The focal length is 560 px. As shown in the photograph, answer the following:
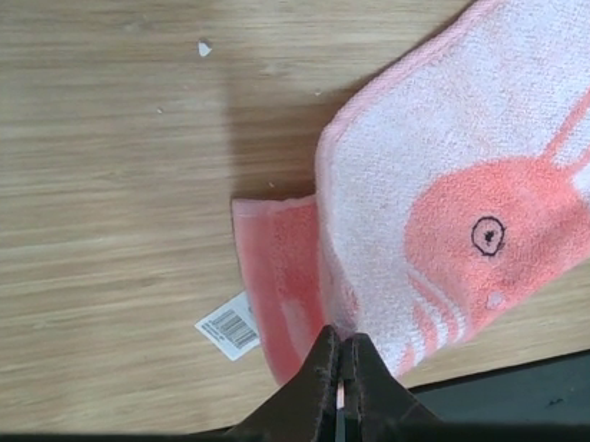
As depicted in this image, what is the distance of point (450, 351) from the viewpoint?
33.4 cm

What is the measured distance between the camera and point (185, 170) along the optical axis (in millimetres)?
228

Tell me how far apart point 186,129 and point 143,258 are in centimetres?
6.1

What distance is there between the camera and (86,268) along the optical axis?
0.793 ft

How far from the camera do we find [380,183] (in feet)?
0.801

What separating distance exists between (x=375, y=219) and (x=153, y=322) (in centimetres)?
11.3

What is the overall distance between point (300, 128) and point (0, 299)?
14.1cm

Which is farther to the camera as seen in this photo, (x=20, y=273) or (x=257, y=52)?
(x=20, y=273)

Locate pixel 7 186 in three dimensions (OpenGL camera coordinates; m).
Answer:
(-0.103, 0.012, -0.215)

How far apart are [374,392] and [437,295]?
180mm

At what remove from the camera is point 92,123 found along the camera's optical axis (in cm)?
21.0

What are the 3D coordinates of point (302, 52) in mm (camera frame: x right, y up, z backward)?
(3, 62, -213)

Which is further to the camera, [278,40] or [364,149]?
[364,149]

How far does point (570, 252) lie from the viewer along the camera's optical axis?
11.21 inches

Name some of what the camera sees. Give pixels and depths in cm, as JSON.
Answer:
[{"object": "white label", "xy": [231, 331], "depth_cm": 28.0}]

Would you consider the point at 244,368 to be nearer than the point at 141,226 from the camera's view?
No

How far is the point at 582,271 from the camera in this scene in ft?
1.062

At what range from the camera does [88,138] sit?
0.698 ft
